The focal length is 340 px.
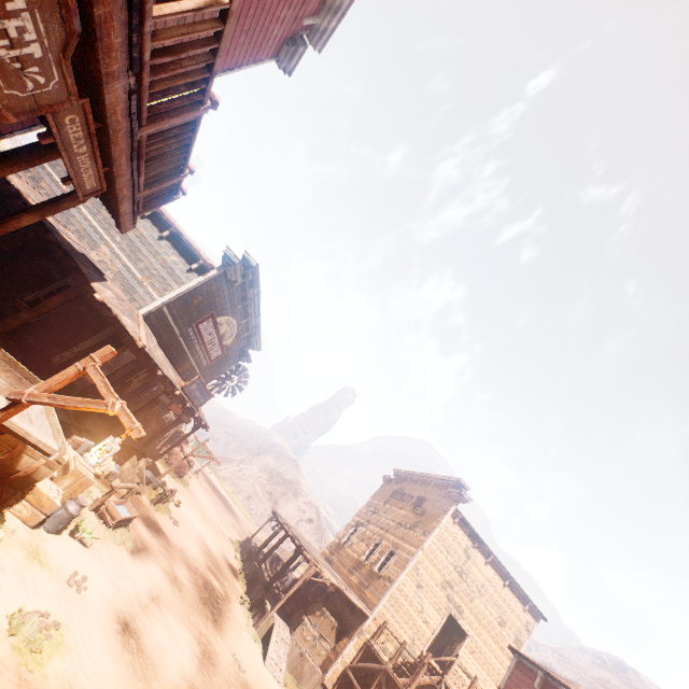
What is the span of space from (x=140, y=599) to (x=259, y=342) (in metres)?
13.8

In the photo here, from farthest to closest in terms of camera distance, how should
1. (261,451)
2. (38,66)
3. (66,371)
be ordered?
(261,451), (66,371), (38,66)

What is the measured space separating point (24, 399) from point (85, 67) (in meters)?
4.36

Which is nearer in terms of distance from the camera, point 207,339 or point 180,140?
point 180,140

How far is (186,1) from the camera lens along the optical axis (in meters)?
2.50

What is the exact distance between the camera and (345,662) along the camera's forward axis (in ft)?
52.5

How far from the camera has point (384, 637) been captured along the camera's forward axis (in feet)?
55.2

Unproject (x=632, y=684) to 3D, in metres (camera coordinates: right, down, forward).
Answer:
(55.33, 65.26, 66.19)

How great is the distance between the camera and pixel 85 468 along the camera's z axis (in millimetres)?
8250

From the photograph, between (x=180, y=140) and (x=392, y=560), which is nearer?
(x=180, y=140)

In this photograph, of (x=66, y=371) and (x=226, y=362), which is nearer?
(x=66, y=371)

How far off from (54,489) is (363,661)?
1640 cm

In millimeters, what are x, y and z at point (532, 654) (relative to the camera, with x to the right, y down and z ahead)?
(40319, 66428, 73938)

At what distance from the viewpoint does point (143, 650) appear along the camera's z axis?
7.48 m

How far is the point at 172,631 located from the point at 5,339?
942 cm

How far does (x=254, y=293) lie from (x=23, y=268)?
7816 millimetres

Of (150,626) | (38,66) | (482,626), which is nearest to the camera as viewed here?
(38,66)

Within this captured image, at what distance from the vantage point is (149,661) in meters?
7.37

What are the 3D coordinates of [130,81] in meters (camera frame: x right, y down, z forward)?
(-1.61, -1.98, 2.59)

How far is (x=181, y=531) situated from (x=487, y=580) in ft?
54.4

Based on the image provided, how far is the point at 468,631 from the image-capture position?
59.7 feet

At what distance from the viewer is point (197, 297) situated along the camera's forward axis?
1328 centimetres

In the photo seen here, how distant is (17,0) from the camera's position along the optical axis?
1.67 metres
